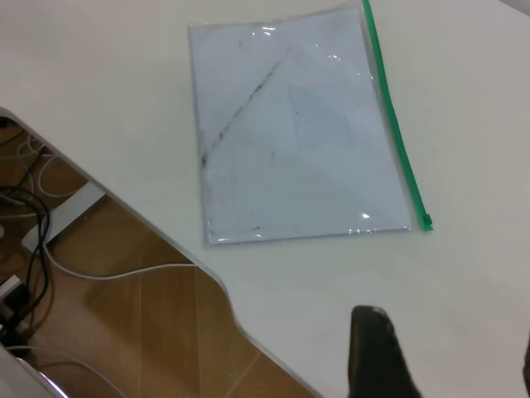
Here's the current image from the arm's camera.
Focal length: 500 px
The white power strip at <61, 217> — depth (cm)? 146.6 cm
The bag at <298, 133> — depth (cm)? 58.2 cm
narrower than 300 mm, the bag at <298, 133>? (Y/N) Y
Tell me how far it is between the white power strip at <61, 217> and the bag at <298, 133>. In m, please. 1.086 m
